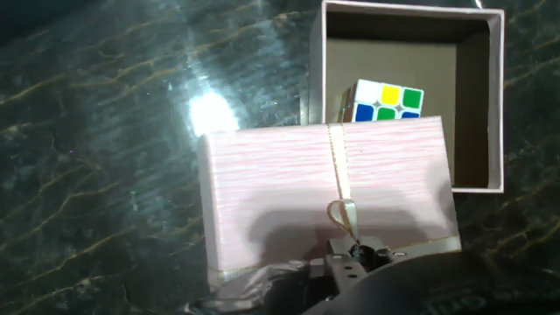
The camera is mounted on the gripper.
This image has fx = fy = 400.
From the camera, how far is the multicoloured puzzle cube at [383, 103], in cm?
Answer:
31.4cm
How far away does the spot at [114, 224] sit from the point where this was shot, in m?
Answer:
0.356m
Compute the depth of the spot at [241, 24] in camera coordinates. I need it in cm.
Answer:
36.4cm
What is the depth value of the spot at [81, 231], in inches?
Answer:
13.9in
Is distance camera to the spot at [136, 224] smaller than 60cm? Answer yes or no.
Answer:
Yes
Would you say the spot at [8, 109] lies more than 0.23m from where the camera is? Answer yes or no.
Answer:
Yes
